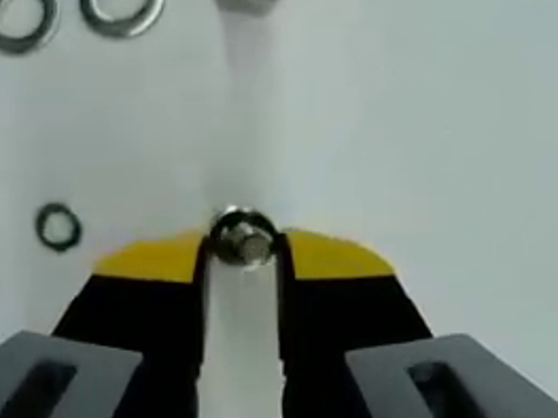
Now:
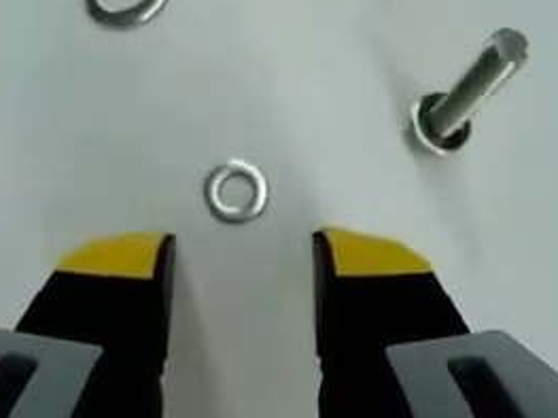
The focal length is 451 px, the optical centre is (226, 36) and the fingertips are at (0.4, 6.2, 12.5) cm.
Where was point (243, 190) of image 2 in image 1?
[64, 224]
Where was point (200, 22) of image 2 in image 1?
[71, 69]
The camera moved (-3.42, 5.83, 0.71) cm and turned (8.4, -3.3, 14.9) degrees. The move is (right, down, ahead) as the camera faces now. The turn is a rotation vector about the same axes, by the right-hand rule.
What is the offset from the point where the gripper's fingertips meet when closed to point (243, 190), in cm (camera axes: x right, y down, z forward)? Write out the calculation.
In image 1: (64, 224)
Lens distortion: too large to triangulate
Depth by eye ≈ 13.3 cm
Right of the camera ≈ 0.5 cm
Down from the camera ≈ 4.7 cm
Offset = (right, down, depth) - fingertips = (0.5, 4.7, 13.3) - (0.4, 6.2, 12.5) = (0.1, -1.5, 0.8) cm
Would the fingertips close on that exact spot? maybe
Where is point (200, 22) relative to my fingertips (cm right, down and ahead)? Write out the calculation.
In image 1: (71, 69)
Lens distortion: small
Corrected for the turn = (71, 69) rotated by (-8.4, 3.3, -14.9) degrees = (118, 171)
Parallax in y = 171 - 22 = 149 px
Pixels from centre = 171 - 36 = 135 px
Depth = (focal length × move down - pixels from centre × move ahead) / parallax = (451 × 5.83 - 135 × 0.71) / 149 = (2629.33 - 95.85) / 149 = 2533.48 / 149 = 17.0 cm
Right of the camera = (x - centre x) × depth / focal length = (200 - 226) × 17.0 / 451 = -1.0 cm
Down from the camera = (y - centre y) × depth / focal length = (22 - 36) × 17.0 / 451 = -0.5 cm
Offset = (right, down, depth) - fingertips = (-1.0, -0.5, 17.0) - (0.4, 6.2, 12.5) = (-1.4, -6.7, 4.5) cm
Would the fingertips close on that exact spot? no
